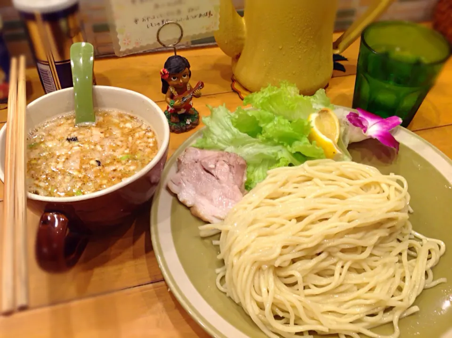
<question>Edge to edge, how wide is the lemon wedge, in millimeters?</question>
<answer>31</answer>
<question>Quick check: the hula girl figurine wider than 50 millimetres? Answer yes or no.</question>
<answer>No.</answer>
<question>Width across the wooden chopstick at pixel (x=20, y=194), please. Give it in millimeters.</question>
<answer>6</answer>
